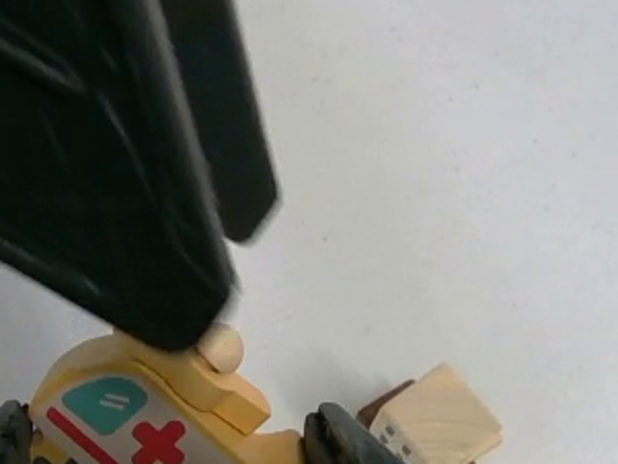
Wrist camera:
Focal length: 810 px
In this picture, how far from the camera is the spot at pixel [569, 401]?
39.1 centimetres.
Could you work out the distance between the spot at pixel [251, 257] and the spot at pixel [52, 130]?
31.6 centimetres.
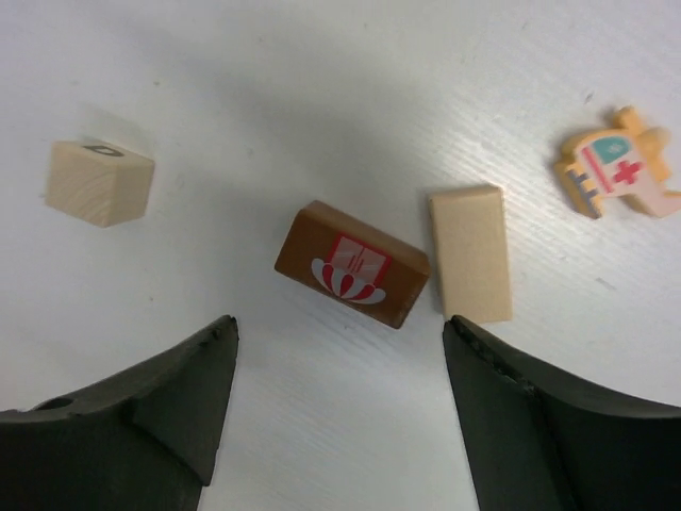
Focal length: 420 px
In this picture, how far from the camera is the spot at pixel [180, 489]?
9.6 centimetres.
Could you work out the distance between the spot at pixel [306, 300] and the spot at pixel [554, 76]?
14.7 centimetres.
